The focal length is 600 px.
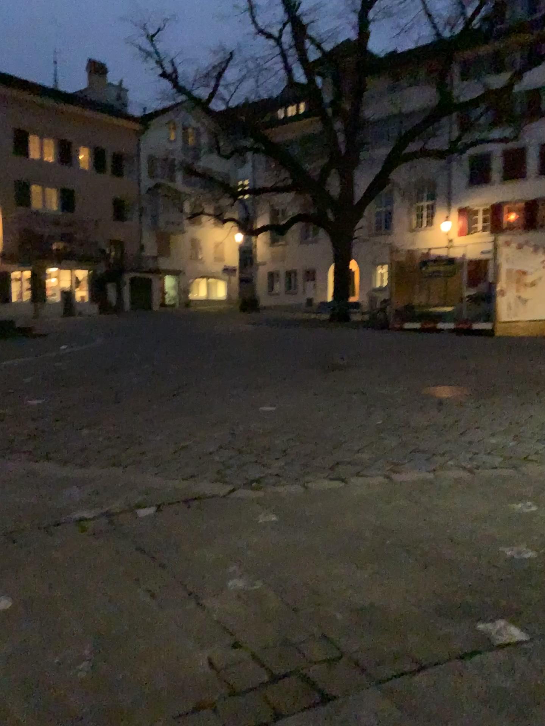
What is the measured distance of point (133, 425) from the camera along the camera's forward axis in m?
4.12

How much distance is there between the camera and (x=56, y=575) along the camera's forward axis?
1.81 meters

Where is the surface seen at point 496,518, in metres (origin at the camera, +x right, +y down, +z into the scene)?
(0.83, 0.61, 2.22)

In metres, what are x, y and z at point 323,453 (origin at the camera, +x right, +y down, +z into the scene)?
(0.29, 0.55, 3.37)

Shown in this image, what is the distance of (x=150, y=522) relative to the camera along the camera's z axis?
2289 millimetres

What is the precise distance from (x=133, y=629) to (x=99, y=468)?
5.63 feet

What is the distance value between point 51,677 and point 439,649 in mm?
865

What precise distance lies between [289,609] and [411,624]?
310 millimetres

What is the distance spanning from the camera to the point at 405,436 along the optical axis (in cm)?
372

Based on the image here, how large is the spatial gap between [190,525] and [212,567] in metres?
0.42

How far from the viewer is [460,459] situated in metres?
3.14

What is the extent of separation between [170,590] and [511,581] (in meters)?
0.97

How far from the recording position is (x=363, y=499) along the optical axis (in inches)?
99.3

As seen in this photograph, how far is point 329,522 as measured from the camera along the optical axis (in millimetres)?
2248

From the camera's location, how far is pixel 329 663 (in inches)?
52.0

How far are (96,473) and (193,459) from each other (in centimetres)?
53

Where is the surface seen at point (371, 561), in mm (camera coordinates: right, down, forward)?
(312, 642, 1871)

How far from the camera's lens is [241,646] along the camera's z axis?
1391 millimetres
